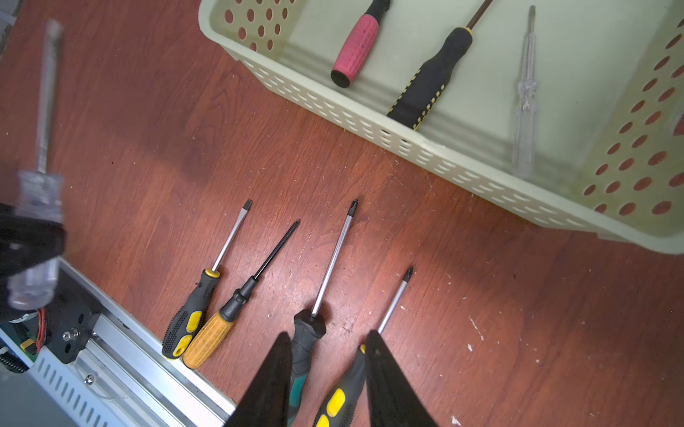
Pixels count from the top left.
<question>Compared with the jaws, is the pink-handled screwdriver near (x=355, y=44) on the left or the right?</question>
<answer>Right</answer>
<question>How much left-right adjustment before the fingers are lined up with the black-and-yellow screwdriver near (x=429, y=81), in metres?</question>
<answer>Right 0.072 metres</answer>
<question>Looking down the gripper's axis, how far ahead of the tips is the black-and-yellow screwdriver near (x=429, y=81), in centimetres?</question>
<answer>~14.0 centimetres</answer>
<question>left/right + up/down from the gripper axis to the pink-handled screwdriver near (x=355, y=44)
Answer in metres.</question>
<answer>Right 0.017 metres, up 0.114 metres</answer>
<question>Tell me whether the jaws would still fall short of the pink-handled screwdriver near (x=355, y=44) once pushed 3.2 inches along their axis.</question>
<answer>Yes</answer>
